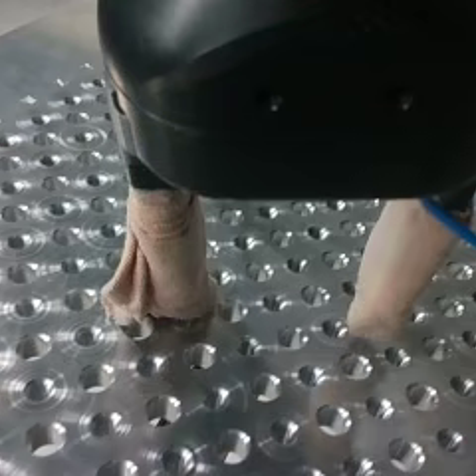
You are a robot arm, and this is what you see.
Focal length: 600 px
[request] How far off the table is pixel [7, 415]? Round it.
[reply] 0 cm
